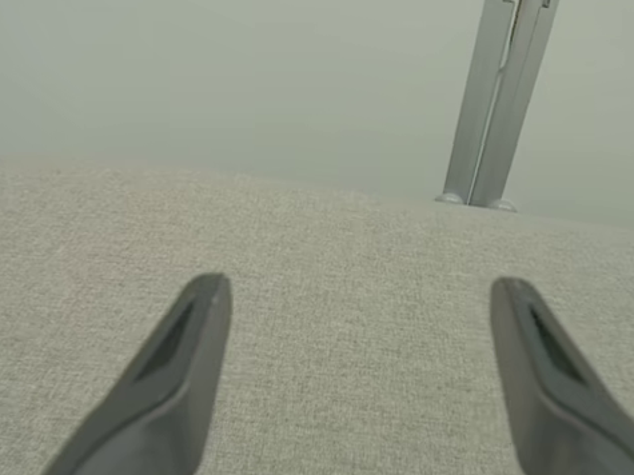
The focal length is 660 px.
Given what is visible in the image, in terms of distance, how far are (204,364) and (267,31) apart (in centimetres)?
68.1

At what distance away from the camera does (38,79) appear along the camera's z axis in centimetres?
77.8

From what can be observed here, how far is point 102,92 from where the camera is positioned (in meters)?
0.778

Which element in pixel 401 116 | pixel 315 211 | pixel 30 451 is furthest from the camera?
pixel 401 116

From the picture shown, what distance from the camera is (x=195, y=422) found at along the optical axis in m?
0.084

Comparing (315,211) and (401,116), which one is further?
(401,116)

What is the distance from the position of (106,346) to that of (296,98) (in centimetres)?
51.5

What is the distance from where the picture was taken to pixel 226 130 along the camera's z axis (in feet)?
2.569

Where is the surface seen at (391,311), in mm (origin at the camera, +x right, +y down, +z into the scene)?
(38, 37, 328)

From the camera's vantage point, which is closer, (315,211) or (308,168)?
(315,211)

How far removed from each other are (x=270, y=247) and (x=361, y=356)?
0.105 meters

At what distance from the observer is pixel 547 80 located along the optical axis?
0.713 meters

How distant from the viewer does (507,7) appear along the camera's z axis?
68.2 centimetres

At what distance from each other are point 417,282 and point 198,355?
0.908 feet

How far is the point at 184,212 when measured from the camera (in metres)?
0.406

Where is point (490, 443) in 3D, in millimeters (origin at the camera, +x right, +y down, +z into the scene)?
(70, 83, 257)

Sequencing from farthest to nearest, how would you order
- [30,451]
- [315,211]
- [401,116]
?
[401,116] → [315,211] → [30,451]

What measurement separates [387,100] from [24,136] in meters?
0.448

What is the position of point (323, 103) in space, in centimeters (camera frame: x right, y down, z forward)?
(0.9, -15.5, 75.4)

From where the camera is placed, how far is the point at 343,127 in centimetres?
76.5

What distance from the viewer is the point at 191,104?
0.771 meters

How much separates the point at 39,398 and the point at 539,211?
2.157ft
